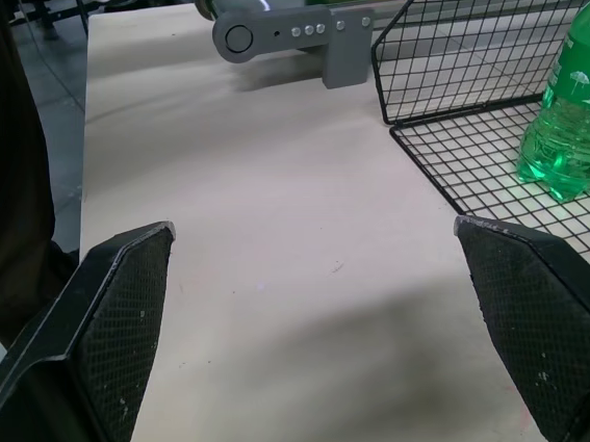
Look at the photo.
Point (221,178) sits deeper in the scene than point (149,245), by 19.8 centimetres.
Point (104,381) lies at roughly 6.3 centimetres from the camera.
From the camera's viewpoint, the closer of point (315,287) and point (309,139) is point (315,287).
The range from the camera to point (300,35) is 32.4 centimetres.
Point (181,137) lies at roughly 31.7 centimetres from the camera.
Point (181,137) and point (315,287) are 17.2 centimetres apart.
